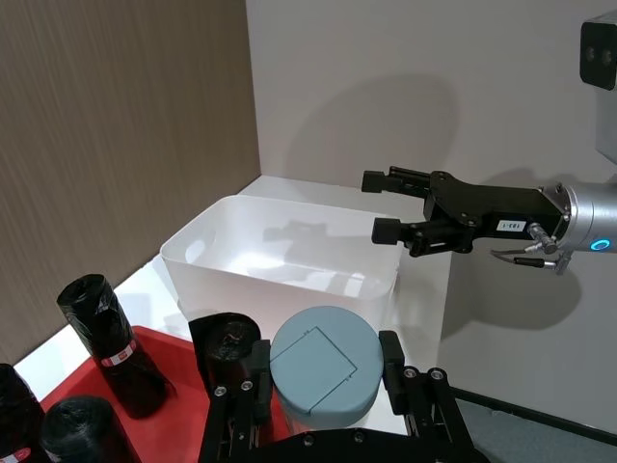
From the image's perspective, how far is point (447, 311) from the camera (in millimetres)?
930

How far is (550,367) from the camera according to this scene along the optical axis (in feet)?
2.92

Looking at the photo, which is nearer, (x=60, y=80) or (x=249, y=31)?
(x=60, y=80)

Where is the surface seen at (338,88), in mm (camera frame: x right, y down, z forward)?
(60, -291, 798)

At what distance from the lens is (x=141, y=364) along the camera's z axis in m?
0.38

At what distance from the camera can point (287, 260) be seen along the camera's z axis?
0.64 meters

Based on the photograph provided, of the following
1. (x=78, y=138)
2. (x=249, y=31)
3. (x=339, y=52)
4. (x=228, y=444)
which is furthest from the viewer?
(x=249, y=31)

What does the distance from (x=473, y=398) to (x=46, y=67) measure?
3.780ft

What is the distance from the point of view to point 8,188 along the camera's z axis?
0.44m

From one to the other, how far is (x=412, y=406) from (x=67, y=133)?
53.1 cm

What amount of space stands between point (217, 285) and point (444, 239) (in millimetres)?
291

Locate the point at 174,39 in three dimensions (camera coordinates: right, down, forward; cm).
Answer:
(-23.0, -31.7, 63.6)

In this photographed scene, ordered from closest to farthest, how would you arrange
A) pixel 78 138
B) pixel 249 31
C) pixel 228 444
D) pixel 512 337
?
pixel 228 444
pixel 78 138
pixel 249 31
pixel 512 337

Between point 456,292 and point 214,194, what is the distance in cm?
60.3

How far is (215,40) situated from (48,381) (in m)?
0.63

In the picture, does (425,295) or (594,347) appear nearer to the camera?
(425,295)

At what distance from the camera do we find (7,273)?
1.476 ft

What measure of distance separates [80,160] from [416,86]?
0.60 metres

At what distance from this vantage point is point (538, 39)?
631 mm

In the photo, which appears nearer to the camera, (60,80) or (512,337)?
(60,80)

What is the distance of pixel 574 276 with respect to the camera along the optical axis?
0.78 m

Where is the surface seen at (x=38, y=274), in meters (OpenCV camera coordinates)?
(-0.351, 0.061, 0.485)

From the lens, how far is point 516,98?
26.85 inches
